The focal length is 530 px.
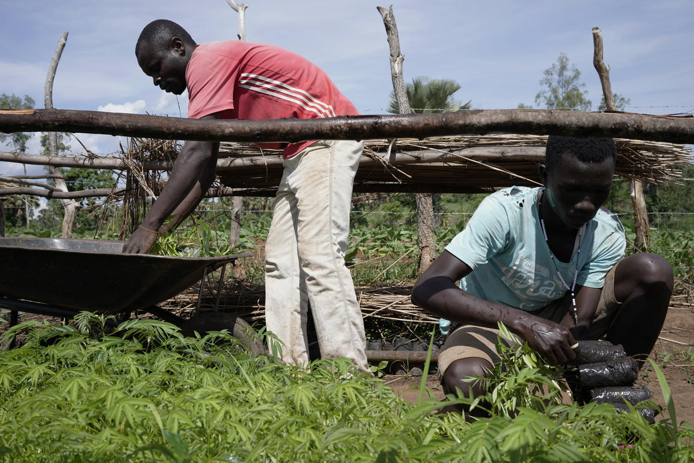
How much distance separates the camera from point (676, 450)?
3.42 ft

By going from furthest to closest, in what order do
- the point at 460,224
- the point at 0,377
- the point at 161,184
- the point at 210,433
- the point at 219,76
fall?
the point at 460,224 → the point at 161,184 → the point at 219,76 → the point at 0,377 → the point at 210,433

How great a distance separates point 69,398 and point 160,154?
128 inches

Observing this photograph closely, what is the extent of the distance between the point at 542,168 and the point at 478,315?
0.75 meters

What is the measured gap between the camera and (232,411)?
115 cm

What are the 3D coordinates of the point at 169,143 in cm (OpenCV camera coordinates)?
(-140, -69, 415)

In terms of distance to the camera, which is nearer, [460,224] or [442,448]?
[442,448]

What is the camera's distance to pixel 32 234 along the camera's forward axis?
8.24m

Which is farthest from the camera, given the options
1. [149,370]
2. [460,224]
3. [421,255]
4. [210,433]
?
[460,224]

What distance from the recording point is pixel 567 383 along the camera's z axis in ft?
6.26

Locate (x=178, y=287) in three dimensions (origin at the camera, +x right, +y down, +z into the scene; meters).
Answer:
(-0.92, 0.30, 2.88)

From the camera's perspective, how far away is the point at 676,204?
25000 millimetres

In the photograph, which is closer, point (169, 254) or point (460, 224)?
point (169, 254)

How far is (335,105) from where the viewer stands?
10.0 ft

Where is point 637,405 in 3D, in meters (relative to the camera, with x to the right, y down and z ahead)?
(0.75, 0.45, 1.35)

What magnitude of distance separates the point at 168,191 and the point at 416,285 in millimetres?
1373

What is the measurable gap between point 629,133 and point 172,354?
1.45 meters

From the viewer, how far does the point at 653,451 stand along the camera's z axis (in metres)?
1.08

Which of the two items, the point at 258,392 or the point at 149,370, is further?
the point at 149,370

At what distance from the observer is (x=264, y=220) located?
42.6ft

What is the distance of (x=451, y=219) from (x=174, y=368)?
23306 millimetres

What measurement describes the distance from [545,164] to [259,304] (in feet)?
9.12

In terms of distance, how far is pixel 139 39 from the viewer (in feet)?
9.73
